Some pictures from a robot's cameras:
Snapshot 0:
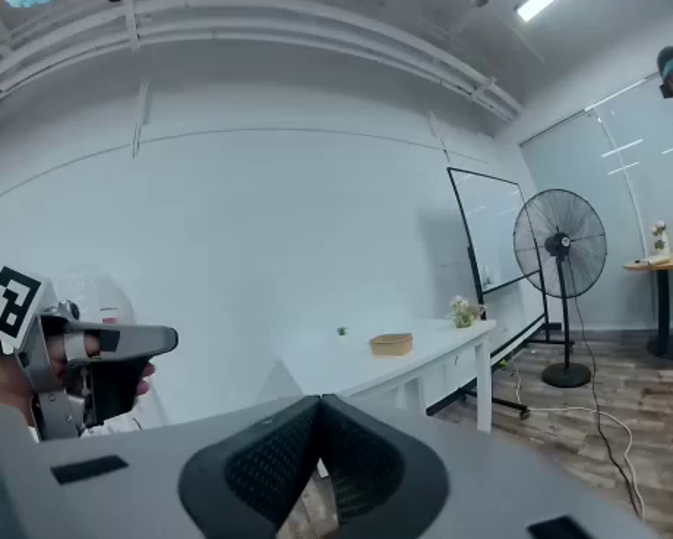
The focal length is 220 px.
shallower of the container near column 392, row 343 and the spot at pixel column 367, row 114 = container near column 392, row 343
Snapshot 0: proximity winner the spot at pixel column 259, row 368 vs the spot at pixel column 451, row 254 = spot at pixel column 259, row 368
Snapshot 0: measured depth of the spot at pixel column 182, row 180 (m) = 1.09
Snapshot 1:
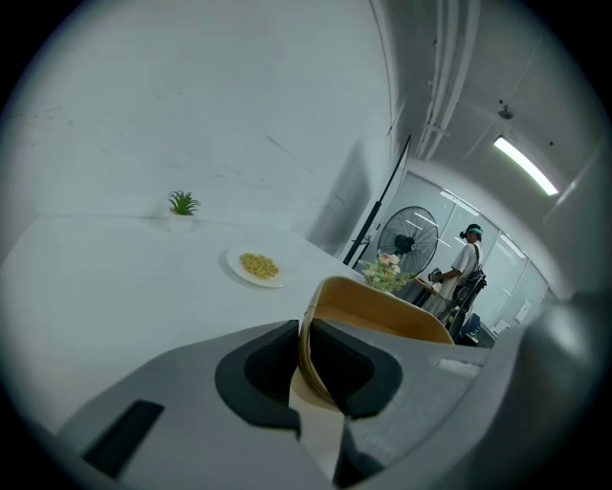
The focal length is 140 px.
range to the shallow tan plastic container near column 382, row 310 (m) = 0.15
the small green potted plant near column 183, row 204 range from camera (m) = 0.27
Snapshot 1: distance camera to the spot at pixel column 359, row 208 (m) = 1.84
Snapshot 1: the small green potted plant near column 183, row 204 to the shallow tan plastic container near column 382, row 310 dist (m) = 0.43
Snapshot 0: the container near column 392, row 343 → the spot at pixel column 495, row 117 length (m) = 3.82
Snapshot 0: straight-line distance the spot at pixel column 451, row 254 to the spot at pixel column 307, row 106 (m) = 1.69
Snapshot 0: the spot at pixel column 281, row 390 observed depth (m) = 1.11
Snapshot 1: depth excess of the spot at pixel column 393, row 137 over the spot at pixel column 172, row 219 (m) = 1.32
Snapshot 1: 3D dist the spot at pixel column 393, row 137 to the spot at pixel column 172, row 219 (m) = 2.49
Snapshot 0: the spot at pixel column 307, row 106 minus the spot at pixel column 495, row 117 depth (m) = -1.08
